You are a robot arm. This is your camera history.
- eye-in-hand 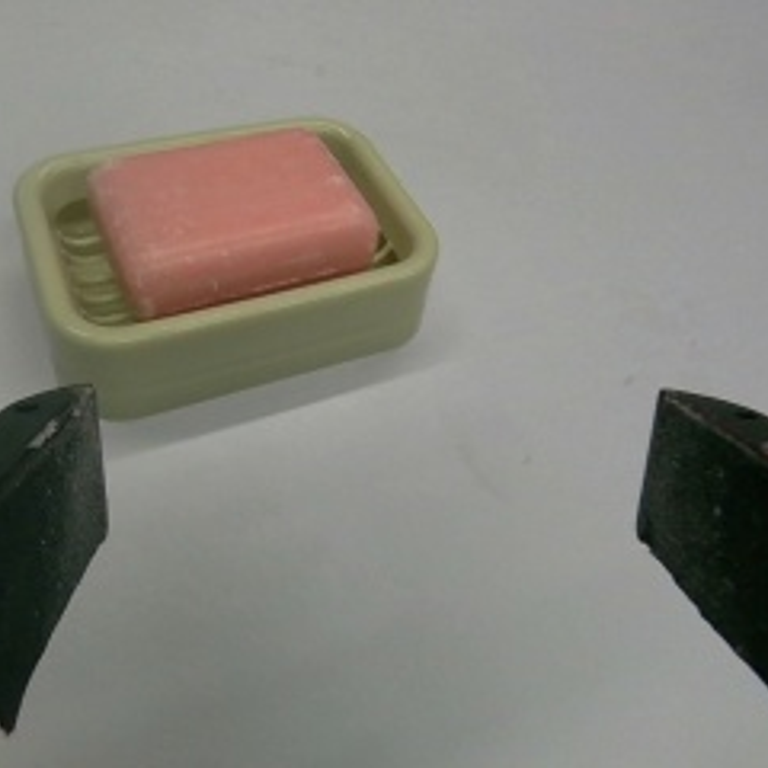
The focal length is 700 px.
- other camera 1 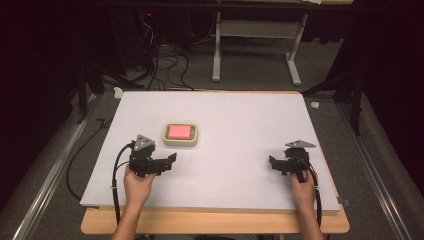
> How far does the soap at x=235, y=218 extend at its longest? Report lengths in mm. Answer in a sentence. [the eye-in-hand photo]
That's around 74 millimetres.
